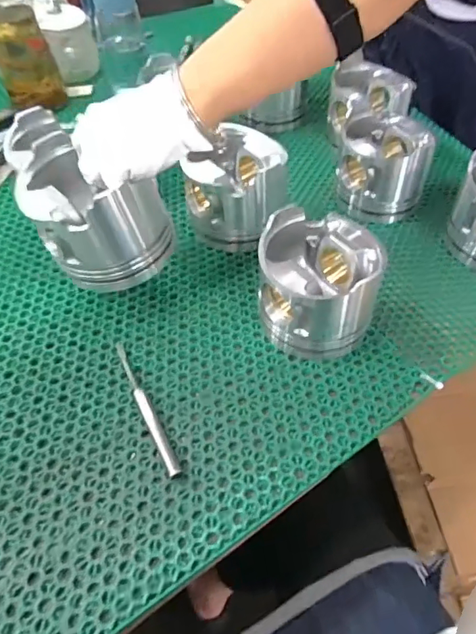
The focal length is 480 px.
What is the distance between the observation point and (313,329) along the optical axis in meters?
0.44

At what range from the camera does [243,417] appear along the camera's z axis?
16.69 inches

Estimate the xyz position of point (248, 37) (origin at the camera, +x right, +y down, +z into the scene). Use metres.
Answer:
(0.010, -0.211, 0.374)

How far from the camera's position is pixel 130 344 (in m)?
0.48

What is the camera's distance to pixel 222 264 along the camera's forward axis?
546 mm

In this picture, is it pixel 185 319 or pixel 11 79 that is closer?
pixel 185 319

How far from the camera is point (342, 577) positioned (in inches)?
19.44

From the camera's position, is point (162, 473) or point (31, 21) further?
point (31, 21)

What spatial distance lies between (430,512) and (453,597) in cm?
14.8

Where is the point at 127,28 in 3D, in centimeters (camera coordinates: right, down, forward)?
(-15.4, -41.4, 73.5)

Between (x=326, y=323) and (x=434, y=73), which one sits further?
(x=434, y=73)

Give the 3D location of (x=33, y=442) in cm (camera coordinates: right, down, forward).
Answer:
(-16.5, 10.5, 42.1)

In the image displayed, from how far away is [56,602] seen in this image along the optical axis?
343 mm

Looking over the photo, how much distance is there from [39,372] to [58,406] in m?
0.04

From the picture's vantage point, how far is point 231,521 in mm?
368

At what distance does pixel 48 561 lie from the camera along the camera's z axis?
1.189ft

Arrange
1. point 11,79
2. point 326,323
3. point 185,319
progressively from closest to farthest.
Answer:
point 326,323 < point 185,319 < point 11,79

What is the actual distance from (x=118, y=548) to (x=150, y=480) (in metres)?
0.05

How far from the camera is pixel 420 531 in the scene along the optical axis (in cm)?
86.7

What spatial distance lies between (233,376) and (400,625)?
0.29 meters

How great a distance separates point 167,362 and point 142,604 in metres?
0.20

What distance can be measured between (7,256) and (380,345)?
41.4cm

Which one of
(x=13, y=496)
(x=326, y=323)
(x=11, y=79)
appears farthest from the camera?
(x=11, y=79)
